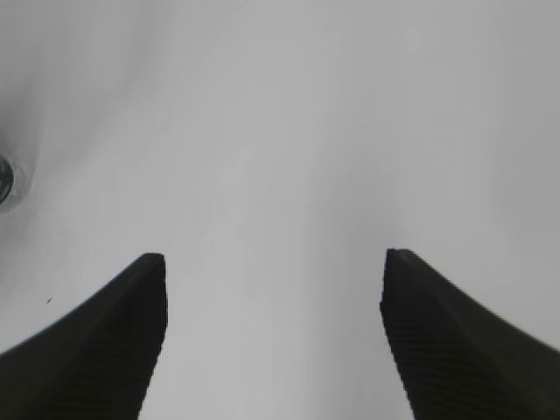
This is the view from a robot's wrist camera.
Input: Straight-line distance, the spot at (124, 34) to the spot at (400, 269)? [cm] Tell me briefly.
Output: The straight-line distance between the spot at (124, 34) and the spot at (400, 269) is 39.8 centimetres.
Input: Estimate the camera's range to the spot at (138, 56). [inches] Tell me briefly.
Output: From the lens, the spot at (138, 56) is about 16.2 inches away.
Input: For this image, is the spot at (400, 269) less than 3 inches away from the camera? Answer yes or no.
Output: no
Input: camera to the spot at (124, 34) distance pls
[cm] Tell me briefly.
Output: Looking through the camera, the spot at (124, 34) is about 41.6 centimetres away.
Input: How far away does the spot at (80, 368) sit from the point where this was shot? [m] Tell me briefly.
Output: In camera coordinates, the spot at (80, 368) has a depth of 0.070 metres.
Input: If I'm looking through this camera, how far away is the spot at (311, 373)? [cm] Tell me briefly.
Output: The estimated depth of the spot at (311, 373) from the camera is 36.1 centimetres.
